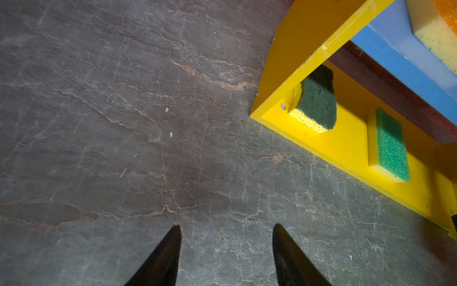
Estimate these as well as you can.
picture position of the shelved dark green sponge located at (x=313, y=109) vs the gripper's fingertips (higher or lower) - higher
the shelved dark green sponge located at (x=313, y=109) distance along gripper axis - 16.3 centimeters
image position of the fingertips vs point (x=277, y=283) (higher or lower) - higher
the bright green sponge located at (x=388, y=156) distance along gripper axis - 16.6 centimeters
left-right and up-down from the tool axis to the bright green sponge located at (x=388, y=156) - right 27.3 centimeters, then down 5.3 centimeters
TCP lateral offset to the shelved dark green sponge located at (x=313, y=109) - right 12.7 centimeters
